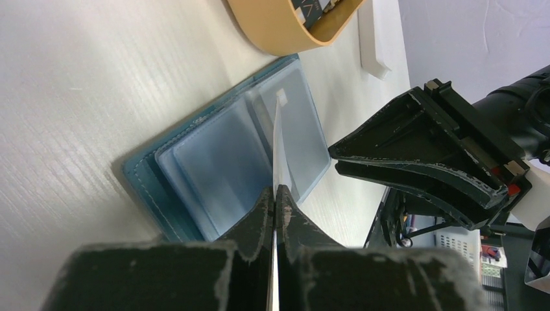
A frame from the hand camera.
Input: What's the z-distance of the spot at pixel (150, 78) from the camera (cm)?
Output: approximately 12.6 cm
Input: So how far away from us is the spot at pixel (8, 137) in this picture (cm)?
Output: approximately 8.8 cm
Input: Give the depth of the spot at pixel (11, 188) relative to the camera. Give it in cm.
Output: approximately 8.8 cm
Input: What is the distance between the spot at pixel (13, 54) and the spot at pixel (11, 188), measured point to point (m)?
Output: approximately 0.043 m
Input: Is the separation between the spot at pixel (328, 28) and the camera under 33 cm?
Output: yes
